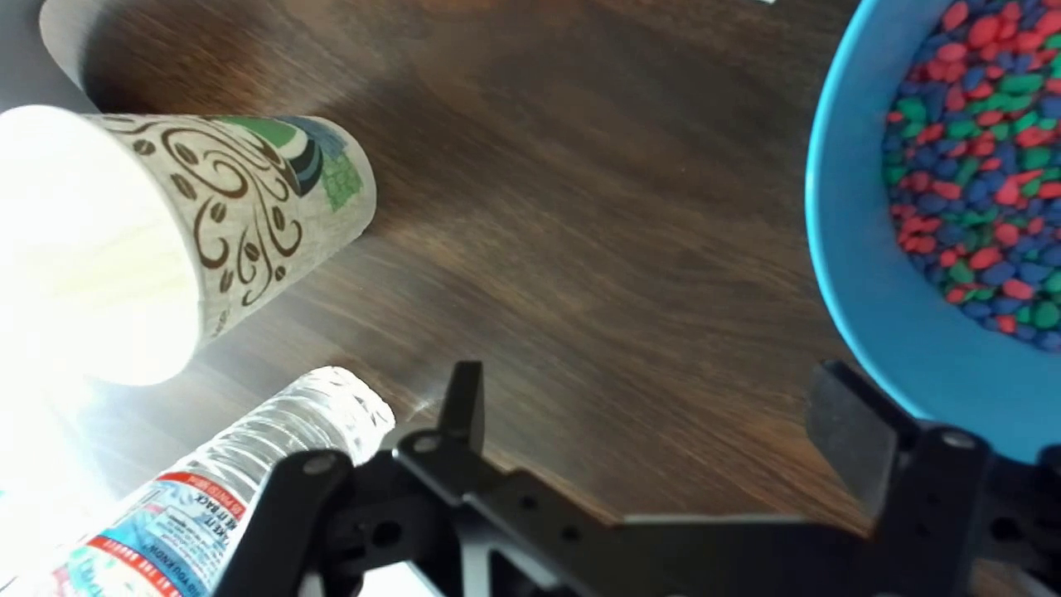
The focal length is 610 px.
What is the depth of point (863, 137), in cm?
18.2
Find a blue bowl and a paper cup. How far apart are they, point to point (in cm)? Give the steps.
Blue bowl: pixel (971, 380), depth ≈ 19.1 cm
Paper cup: pixel (178, 212), depth ≈ 16.8 cm
Offset in the image plane ≈ 24.0 cm
Depth offset = 19.1 - 16.8 = 2.3 cm
Straight-line distance = √(offset in the image plane² + depth offset²) = √(24.0² + 2.3²) = 24.1 cm
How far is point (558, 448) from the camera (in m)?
0.294
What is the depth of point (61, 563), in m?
0.202
